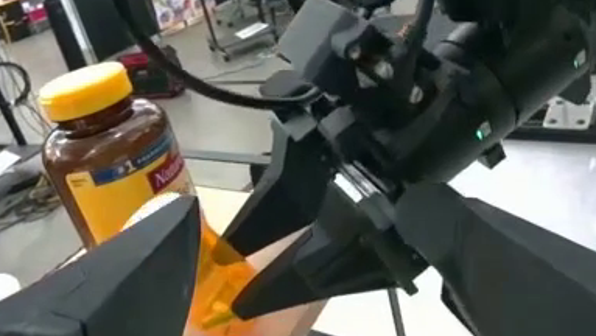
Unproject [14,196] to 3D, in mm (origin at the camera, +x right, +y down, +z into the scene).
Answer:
(-1713, 173, 2997)

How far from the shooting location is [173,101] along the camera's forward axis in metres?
3.801

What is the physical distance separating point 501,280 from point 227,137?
2.984m

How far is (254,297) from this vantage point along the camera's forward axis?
23.1 centimetres

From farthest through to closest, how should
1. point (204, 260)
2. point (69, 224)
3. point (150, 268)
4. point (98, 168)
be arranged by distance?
point (69, 224) → point (98, 168) → point (204, 260) → point (150, 268)

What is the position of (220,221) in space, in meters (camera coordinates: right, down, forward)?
(-0.054, 0.037, 0.352)

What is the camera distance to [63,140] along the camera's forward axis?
10.32 inches

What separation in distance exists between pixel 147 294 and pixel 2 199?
11.277 feet

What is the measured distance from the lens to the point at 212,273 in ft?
0.764

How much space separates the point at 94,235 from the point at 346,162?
0.145 m

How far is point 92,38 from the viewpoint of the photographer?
187.63 inches

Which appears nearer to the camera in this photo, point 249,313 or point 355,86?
point 355,86

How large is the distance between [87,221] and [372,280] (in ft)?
0.501

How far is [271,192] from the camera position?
25.5cm

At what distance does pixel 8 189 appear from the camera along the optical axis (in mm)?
3049

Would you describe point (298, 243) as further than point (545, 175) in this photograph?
No

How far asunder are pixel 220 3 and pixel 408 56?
4.703 meters

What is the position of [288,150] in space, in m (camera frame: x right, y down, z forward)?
(-0.005, -0.009, 0.253)

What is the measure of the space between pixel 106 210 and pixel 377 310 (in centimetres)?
27.8

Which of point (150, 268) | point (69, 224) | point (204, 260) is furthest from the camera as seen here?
point (69, 224)

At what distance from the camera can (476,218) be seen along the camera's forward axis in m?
0.096

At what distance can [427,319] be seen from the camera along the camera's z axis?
435 mm

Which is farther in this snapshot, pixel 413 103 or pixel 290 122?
pixel 290 122
